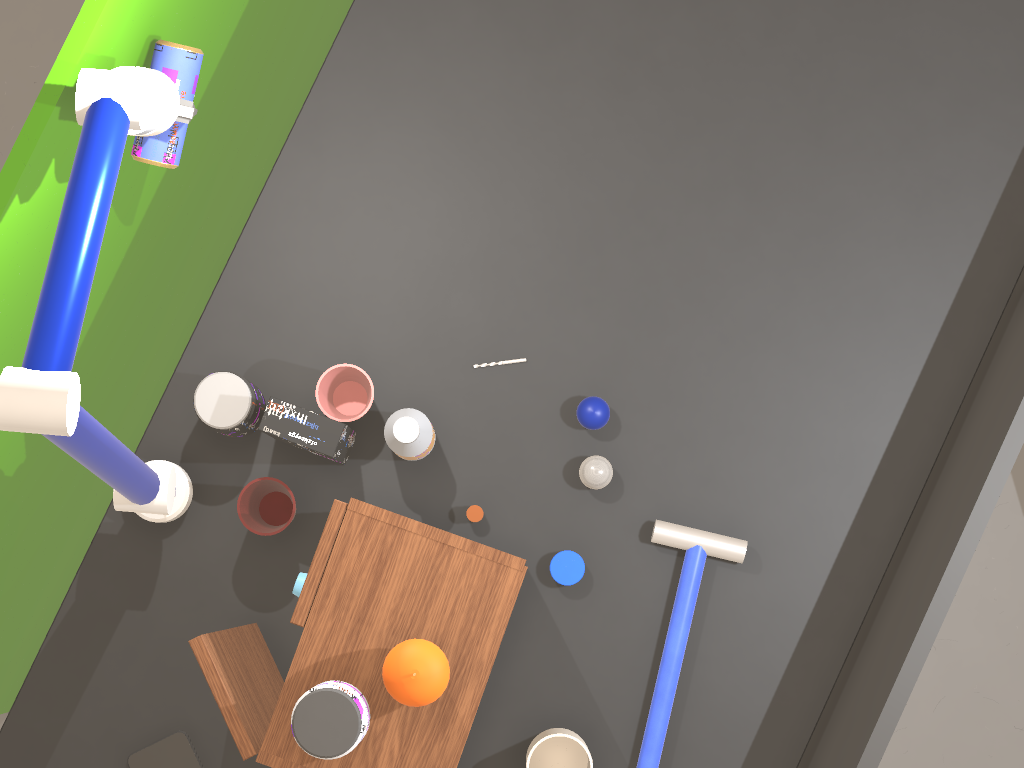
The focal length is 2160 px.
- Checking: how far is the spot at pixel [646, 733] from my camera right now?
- Approximately 8.3 feet.
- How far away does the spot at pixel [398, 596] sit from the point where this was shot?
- Approximately 6.9 feet.
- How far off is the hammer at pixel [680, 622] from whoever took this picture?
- Approximately 8.3 feet.
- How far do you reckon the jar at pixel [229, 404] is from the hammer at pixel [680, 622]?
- Approximately 1.9 feet.
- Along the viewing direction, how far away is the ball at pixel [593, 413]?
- Approximately 8.3 feet.
